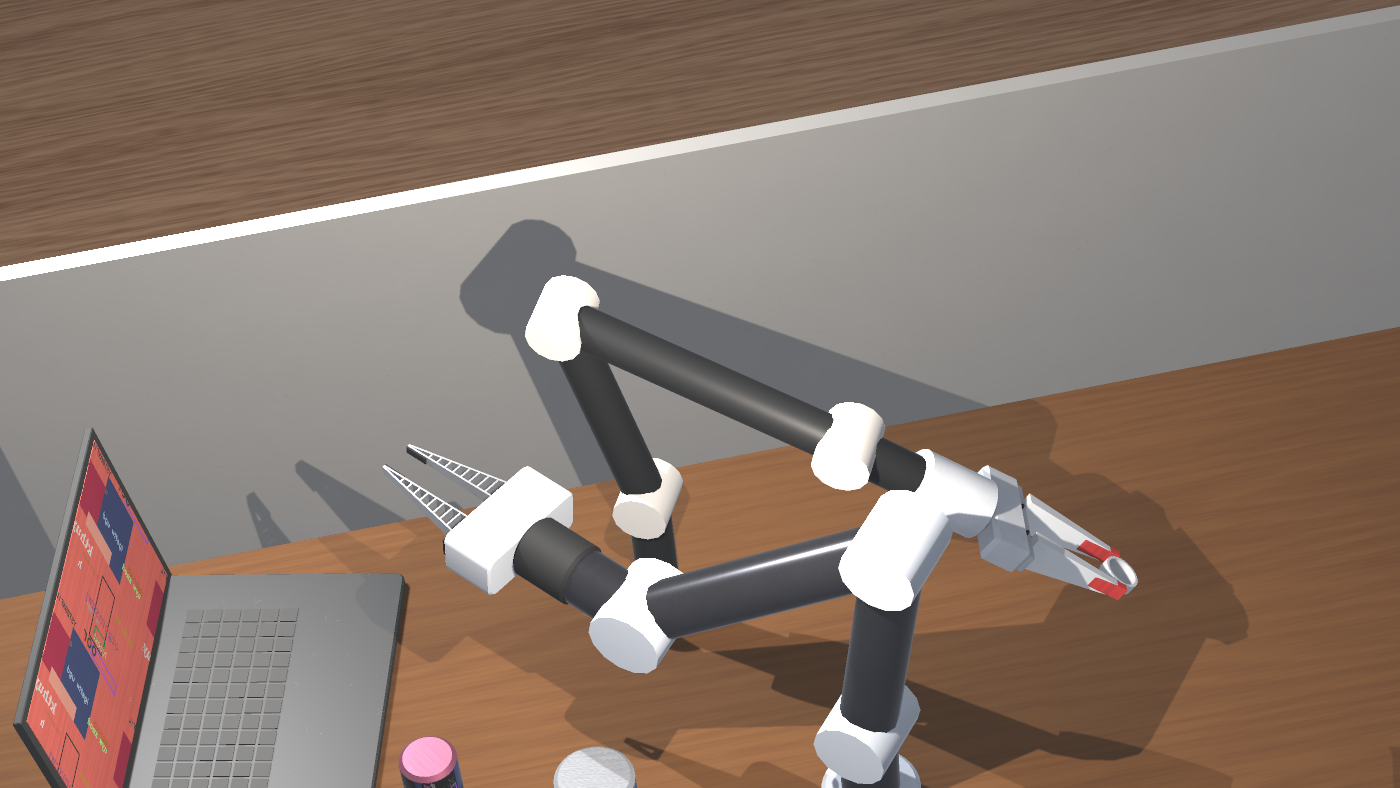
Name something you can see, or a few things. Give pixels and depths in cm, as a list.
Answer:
- laptop [199,662]: 330.0 cm

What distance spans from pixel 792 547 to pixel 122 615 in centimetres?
73.0

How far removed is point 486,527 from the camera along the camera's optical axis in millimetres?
3032

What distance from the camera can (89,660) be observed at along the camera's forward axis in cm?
315.2

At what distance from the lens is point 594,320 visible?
3014 millimetres

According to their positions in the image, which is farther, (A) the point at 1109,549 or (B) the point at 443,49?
(B) the point at 443,49

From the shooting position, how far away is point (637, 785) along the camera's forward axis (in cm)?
317.3

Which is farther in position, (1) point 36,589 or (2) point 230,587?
(1) point 36,589

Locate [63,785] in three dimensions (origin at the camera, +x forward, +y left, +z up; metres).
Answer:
(3.059, 0.575, -0.354)

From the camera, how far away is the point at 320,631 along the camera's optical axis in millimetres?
3317

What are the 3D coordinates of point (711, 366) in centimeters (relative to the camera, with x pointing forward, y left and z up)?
(298.3, -1.0, 2.4)

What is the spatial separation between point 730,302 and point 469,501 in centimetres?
37.4

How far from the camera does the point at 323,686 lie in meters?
3.269

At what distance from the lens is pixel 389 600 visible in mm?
3338

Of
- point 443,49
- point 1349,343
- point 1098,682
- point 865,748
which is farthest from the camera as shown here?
point 443,49

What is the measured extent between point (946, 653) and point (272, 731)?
2.132 feet

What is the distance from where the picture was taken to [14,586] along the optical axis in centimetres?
358.2

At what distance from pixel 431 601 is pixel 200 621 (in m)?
0.228
